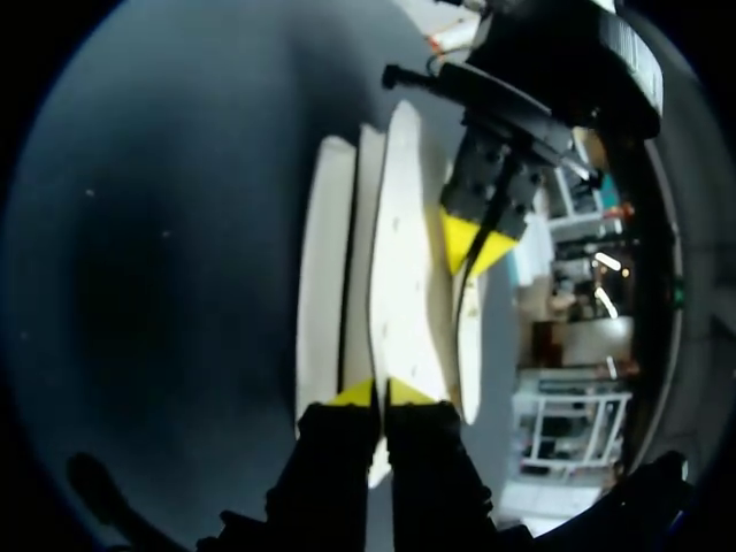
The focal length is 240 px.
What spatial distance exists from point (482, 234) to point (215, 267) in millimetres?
147

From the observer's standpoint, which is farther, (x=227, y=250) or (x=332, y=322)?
(x=332, y=322)

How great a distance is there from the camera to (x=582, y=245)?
85.90 inches

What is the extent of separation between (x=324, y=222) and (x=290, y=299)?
0.05 m

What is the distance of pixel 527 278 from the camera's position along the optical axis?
1488 mm

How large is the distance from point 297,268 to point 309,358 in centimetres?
5.0

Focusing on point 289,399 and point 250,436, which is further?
point 289,399

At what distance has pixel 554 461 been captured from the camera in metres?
2.31

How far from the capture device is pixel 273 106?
12.2 cm

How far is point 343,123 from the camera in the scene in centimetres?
16.9

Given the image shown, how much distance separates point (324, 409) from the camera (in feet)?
0.24

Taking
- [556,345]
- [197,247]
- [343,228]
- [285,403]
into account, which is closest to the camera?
[197,247]

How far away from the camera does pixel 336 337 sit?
0.14 meters

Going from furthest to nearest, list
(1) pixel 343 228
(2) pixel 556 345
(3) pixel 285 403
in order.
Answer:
(2) pixel 556 345 > (1) pixel 343 228 > (3) pixel 285 403

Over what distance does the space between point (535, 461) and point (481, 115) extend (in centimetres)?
445.2

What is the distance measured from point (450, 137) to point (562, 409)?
3621 millimetres

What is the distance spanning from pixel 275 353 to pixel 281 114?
0.15 meters

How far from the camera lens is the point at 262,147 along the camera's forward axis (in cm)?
11.9

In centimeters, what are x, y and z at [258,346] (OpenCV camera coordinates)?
(-6.2, 3.0, 11.1)

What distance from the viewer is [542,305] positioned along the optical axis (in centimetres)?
315.6

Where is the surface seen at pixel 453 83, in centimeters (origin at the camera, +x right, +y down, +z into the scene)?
(3.6, -9.9, 8.4)

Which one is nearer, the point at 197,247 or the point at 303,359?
the point at 197,247

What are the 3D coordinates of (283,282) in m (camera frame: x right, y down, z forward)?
(-0.052, -0.003, 0.126)
